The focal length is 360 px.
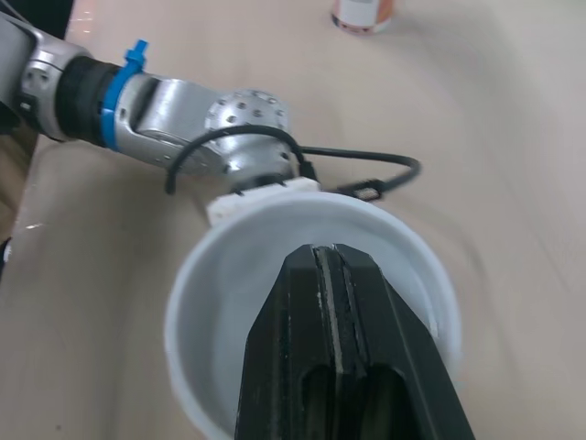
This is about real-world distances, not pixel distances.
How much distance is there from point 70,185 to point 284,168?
0.188 m

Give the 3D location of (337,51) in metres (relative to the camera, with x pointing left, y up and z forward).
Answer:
(-0.042, 0.166, 0.348)

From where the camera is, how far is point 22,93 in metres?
0.223

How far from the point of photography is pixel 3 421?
0.657 ft

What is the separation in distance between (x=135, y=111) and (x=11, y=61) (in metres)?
0.079

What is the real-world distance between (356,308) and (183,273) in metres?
0.042

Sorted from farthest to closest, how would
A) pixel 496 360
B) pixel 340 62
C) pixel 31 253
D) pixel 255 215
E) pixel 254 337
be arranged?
pixel 340 62 → pixel 31 253 → pixel 496 360 → pixel 255 215 → pixel 254 337

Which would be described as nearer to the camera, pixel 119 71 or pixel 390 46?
pixel 119 71

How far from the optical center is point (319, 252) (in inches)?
3.08

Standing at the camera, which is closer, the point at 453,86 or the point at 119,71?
the point at 119,71

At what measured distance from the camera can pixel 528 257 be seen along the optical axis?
231 mm

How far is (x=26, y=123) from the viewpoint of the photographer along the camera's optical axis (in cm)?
23.8

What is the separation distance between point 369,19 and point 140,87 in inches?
9.91

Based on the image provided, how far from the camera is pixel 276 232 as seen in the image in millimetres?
98

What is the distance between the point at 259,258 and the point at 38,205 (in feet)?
0.861

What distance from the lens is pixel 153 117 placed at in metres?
0.224

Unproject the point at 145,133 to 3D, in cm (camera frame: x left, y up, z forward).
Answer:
(9.5, 5.6, 22.4)

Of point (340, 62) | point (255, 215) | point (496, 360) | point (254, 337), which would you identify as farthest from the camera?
point (340, 62)

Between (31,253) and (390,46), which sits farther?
(390,46)

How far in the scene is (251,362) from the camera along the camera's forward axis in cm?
6.1

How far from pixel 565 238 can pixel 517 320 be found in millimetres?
73

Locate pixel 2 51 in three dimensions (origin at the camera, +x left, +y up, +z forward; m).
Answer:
(0.177, 0.102, 0.213)

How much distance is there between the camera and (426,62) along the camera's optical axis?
0.334 metres
